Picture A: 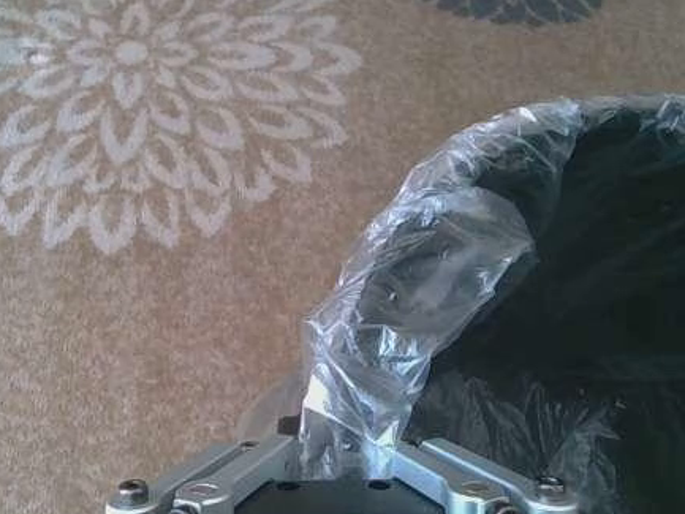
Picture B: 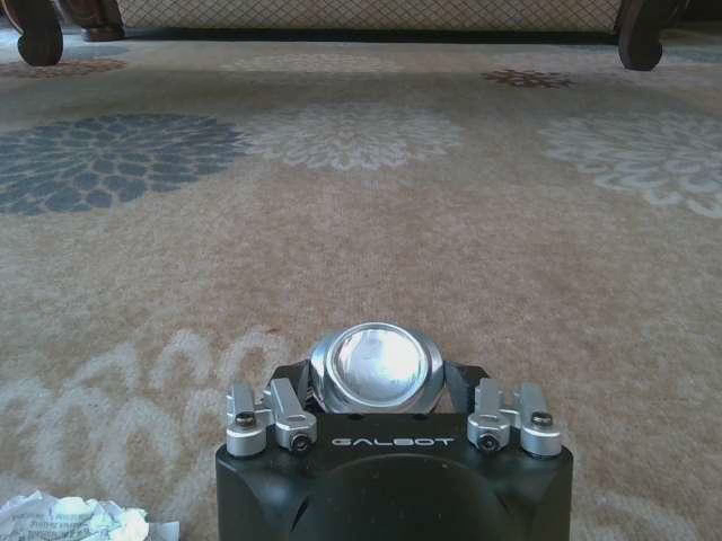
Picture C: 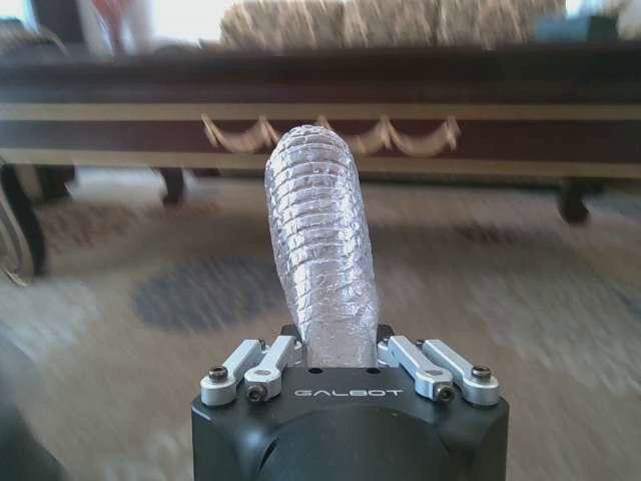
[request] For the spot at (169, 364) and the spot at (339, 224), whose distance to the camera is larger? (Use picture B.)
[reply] The spot at (339, 224).
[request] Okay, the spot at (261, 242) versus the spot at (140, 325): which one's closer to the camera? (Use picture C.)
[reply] The spot at (140, 325).
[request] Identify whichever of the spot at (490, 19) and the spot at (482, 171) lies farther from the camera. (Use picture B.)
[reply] The spot at (490, 19).
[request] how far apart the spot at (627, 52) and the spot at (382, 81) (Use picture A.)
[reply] Around 0.283 m.
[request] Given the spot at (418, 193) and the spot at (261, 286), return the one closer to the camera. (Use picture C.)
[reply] The spot at (261, 286).
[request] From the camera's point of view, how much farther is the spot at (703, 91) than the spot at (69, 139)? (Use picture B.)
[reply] Around 0.270 m.
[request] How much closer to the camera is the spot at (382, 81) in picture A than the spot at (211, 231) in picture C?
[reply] 0.654 m.
